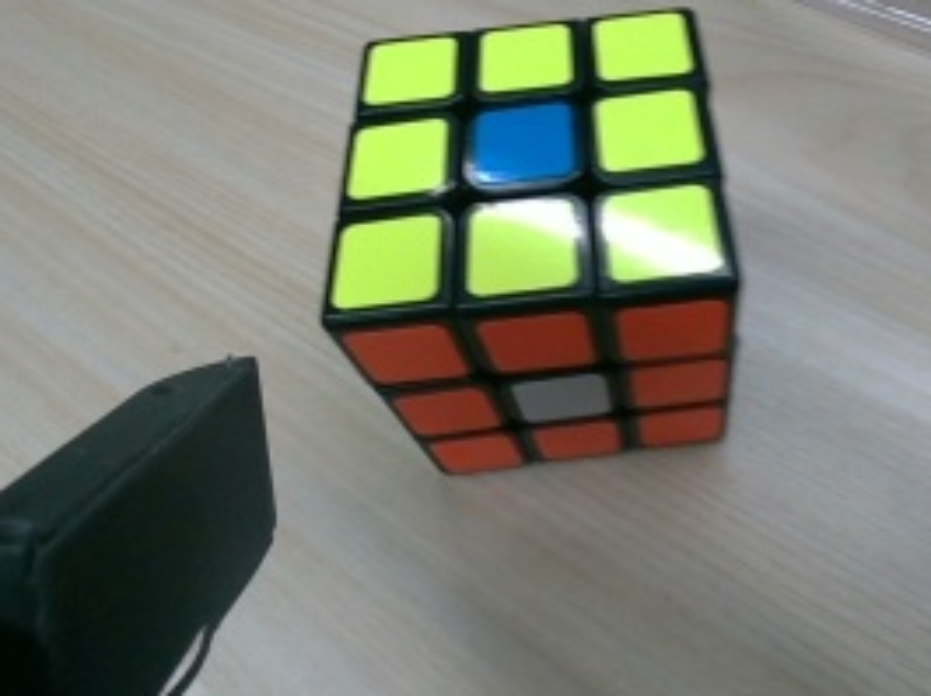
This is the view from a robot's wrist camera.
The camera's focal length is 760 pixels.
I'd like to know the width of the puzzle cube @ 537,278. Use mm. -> About 54 mm
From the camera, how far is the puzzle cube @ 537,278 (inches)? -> About 4.0 in
